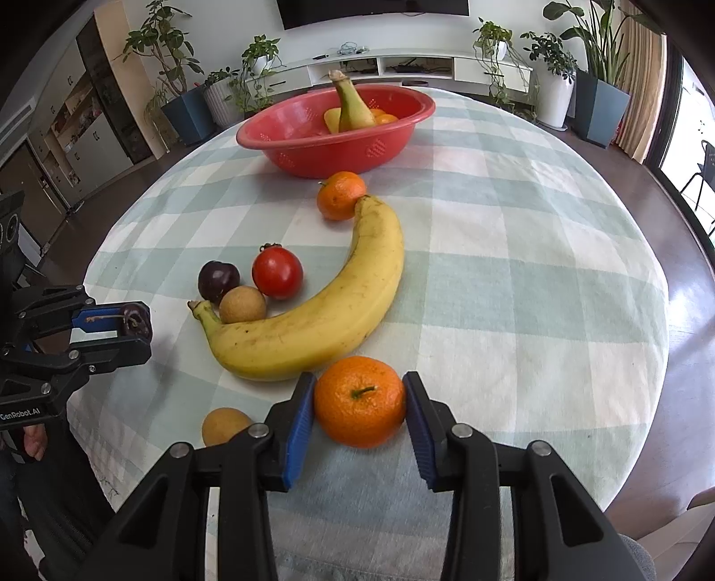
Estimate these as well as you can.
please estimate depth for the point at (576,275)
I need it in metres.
around 0.141m
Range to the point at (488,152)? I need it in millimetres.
around 231mm
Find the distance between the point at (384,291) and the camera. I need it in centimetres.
around 13.3cm
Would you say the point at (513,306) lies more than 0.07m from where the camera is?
yes
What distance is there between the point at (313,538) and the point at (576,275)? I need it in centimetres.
around 21.6cm
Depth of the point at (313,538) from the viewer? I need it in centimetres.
around 9.0cm
